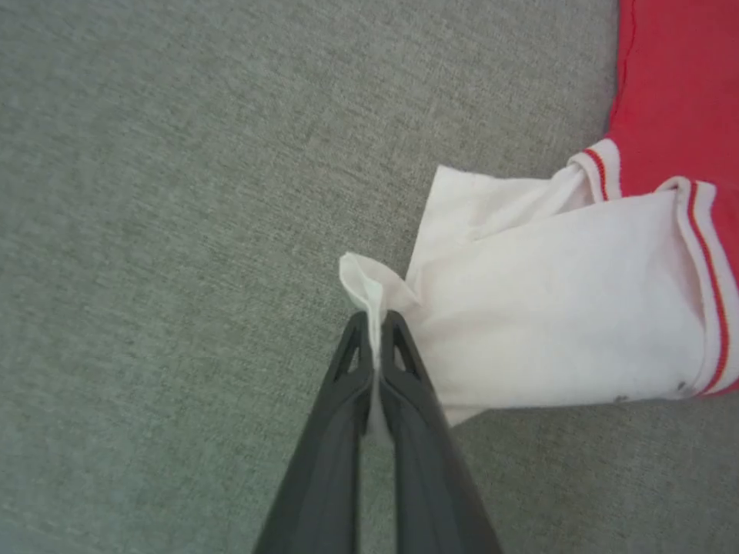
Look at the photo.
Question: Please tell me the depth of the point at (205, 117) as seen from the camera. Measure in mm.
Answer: Roughly 113 mm.

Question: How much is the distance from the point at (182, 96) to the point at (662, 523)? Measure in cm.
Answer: 21.4 cm

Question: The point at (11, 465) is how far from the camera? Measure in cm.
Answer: The point at (11, 465) sits about 9.7 cm away.

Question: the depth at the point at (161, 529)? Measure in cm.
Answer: It's roughly 10.2 cm from the lens.

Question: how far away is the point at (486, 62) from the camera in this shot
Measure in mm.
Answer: 134 mm.

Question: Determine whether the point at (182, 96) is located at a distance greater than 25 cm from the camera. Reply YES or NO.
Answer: NO

